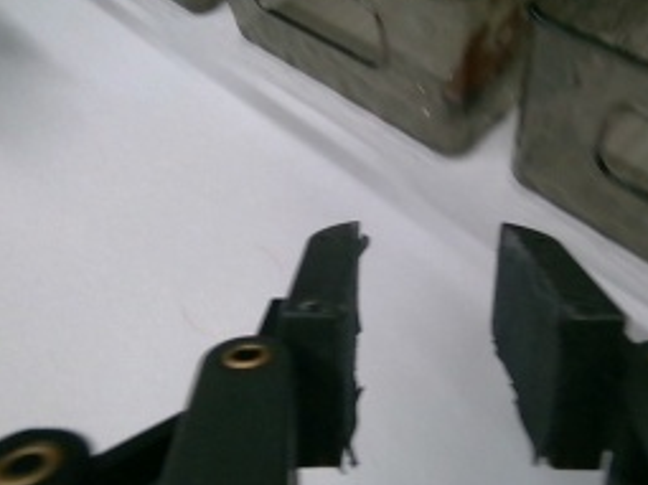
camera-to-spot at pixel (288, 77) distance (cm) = 27
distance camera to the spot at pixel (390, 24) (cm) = 19
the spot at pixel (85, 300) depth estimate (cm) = 22
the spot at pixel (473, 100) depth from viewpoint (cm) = 20
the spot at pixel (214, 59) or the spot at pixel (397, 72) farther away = spot at pixel (214, 59)
